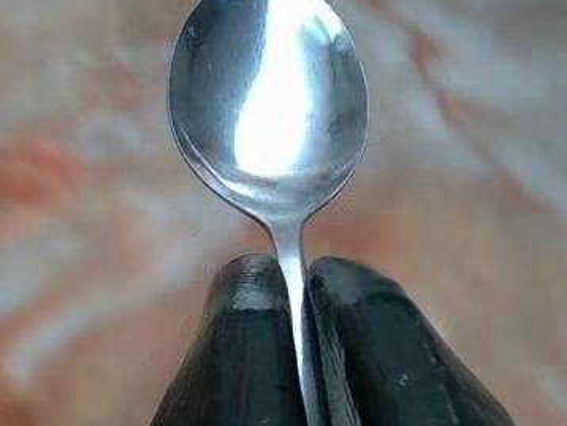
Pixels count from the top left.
Question: Is it the spot at (87, 189) or the spot at (100, 92) that's farther from the camera?
Answer: The spot at (100, 92)

Question: Is it the spot at (70, 11) or the spot at (41, 83) that's farther from the camera?
Answer: The spot at (70, 11)

Question: Is it the spot at (214, 287) or the spot at (385, 352) that's farther from the camera?
Answer: The spot at (214, 287)

Question: How far does the spot at (228, 380) lie from the point of view of this shot?
Answer: 2.5 inches

Question: distance from the spot at (385, 352) to the spot at (214, 287)?
Answer: 1.1 inches

Question: how far the spot at (228, 380) from the spot at (87, 189)
Answer: 7.2 inches

